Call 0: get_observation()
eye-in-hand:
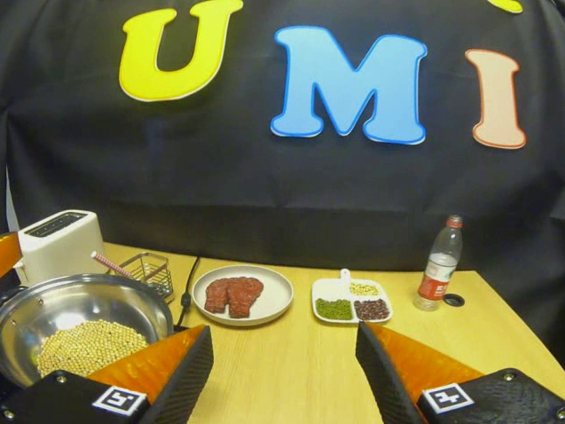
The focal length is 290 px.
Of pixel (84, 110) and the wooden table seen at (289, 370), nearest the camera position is the wooden table seen at (289, 370).
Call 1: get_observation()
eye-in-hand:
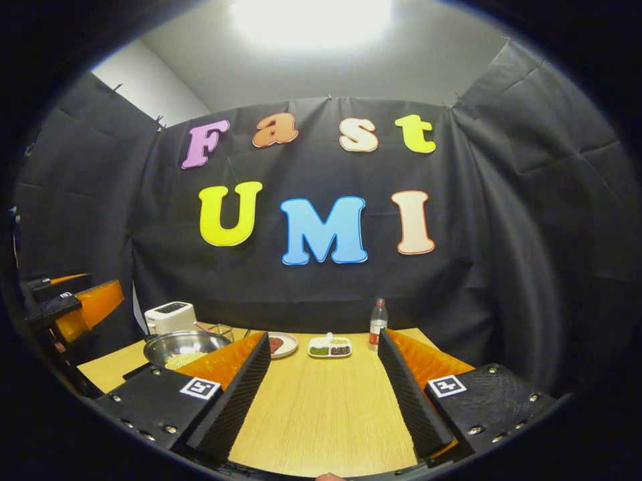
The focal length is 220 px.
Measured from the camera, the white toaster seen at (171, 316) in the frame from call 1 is 60 centimeters away.
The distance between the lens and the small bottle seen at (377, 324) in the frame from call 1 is 68 centimeters.
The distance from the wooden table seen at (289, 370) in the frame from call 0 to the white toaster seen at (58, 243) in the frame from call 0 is 49 centimeters.
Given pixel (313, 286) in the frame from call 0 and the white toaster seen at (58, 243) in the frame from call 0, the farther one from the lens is pixel (313, 286) in the frame from call 0.
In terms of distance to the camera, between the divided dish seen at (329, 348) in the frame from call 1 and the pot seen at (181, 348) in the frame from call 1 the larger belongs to the divided dish.
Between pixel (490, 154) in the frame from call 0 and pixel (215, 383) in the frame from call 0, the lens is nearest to pixel (215, 383) in the frame from call 0.
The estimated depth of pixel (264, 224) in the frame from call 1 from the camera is 92 centimeters.
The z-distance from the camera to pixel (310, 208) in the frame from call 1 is 91 centimeters.
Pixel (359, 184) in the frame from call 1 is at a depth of 91 centimeters.
